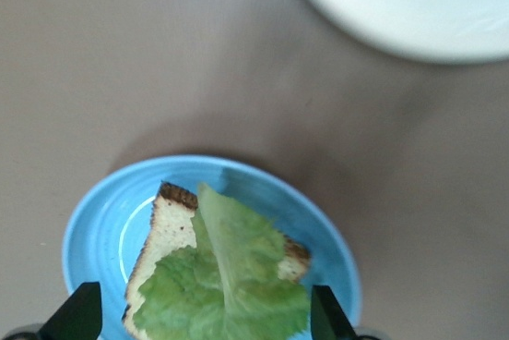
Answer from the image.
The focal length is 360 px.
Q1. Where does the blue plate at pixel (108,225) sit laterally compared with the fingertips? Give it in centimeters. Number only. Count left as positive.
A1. +7.4

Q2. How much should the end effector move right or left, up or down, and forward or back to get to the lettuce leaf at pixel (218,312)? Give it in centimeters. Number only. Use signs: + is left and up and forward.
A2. (-0.3, -4.4, +6.0)

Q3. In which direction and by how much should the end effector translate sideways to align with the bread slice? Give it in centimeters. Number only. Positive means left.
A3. +2.6

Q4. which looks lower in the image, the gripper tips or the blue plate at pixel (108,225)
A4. the gripper tips

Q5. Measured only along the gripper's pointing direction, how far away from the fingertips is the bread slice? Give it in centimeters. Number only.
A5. 6.7

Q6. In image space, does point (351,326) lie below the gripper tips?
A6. yes

